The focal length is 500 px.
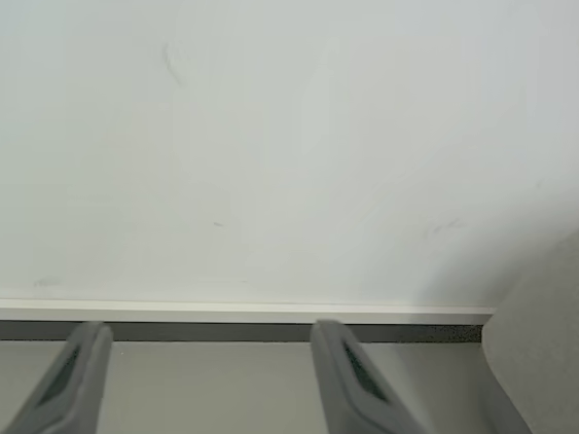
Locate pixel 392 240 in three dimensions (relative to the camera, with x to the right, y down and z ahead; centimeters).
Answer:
(12.9, 3.2, 68.5)

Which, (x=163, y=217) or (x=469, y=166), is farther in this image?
(x=469, y=166)

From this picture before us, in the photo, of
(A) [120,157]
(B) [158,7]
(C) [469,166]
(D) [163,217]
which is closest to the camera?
(B) [158,7]

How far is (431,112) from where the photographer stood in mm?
594

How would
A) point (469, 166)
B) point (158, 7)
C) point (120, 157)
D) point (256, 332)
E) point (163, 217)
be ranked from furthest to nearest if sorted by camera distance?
point (256, 332), point (469, 166), point (163, 217), point (120, 157), point (158, 7)

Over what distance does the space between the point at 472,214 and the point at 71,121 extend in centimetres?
49.9

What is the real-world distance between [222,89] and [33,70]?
0.18m

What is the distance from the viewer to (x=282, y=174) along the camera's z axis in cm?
58.4

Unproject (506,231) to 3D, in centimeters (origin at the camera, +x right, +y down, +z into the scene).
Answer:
(28.4, 2.4, 73.0)

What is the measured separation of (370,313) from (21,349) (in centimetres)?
48.7

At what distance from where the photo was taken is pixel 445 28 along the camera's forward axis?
0.55 metres

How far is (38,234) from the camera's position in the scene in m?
0.54

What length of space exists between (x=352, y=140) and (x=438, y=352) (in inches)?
15.80

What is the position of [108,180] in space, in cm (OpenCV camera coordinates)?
(-19.3, -4.1, 52.8)

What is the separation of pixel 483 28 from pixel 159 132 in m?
0.33

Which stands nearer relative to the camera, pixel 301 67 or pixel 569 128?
pixel 301 67

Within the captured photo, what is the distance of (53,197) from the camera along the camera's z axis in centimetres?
52.0

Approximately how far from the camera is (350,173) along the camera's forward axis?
60.9cm

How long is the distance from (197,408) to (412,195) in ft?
1.22

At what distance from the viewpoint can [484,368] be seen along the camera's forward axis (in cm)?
66.2

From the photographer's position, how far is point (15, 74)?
1.466 feet

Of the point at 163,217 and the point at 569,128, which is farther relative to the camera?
the point at 569,128

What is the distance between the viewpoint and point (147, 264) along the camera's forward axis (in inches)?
23.76
